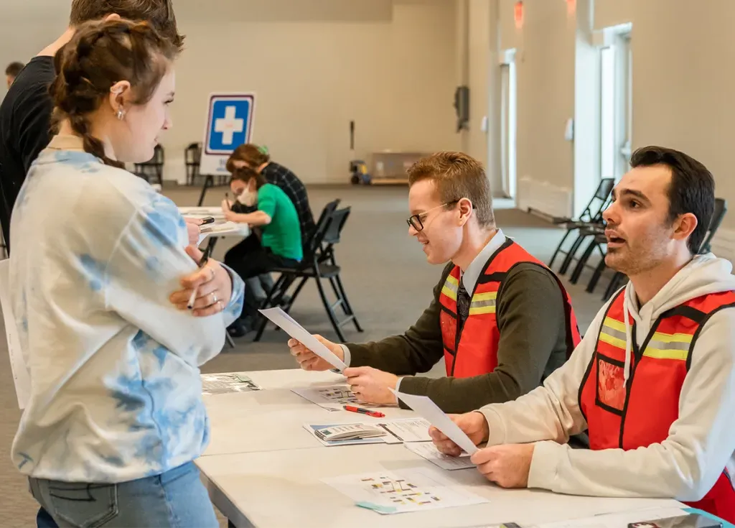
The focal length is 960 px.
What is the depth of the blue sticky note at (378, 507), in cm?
164.6
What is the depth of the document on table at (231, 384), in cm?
258.2
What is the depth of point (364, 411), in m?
2.29
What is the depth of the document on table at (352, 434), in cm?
208.0
